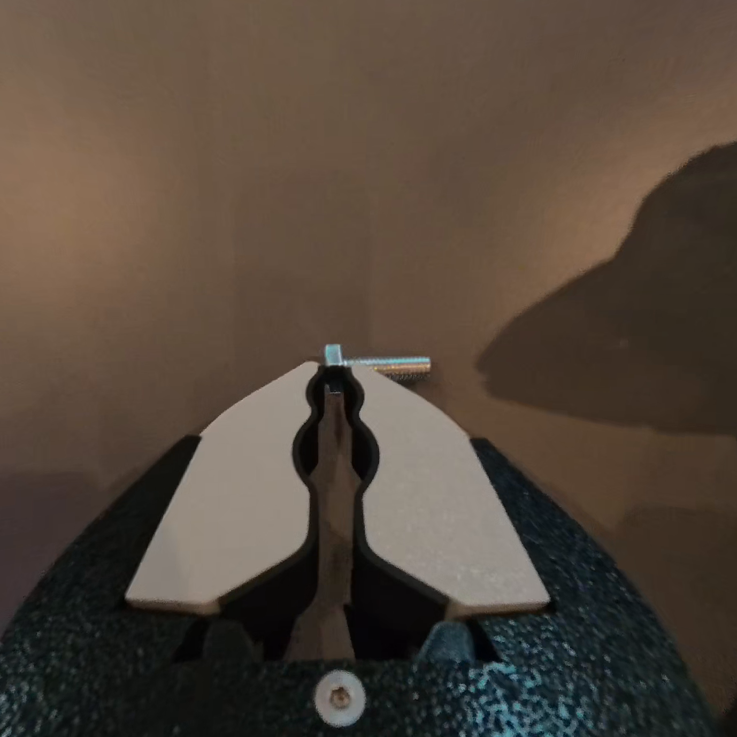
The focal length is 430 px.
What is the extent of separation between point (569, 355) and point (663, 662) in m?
0.12

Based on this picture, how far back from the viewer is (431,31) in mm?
161

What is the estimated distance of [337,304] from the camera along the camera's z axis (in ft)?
0.52

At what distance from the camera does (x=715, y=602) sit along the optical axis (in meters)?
0.17

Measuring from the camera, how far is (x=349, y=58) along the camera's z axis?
159mm

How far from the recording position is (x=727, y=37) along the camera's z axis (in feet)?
0.55

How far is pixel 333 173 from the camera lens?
15.9 cm

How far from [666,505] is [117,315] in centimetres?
21.5

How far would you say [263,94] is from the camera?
15.7 cm

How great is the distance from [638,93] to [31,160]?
216 millimetres

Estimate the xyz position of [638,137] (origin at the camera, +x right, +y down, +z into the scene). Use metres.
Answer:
(0.093, -0.079, 0.166)

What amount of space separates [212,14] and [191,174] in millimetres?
55

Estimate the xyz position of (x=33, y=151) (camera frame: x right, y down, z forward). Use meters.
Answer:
(-0.122, -0.078, 0.152)

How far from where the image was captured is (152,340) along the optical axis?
0.15m

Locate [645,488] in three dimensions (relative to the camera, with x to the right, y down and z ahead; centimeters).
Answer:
(10.1, 4.6, 16.6)

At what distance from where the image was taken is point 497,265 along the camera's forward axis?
16.3 centimetres

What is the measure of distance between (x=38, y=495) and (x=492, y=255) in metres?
0.19

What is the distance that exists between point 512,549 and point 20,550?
0.591 ft
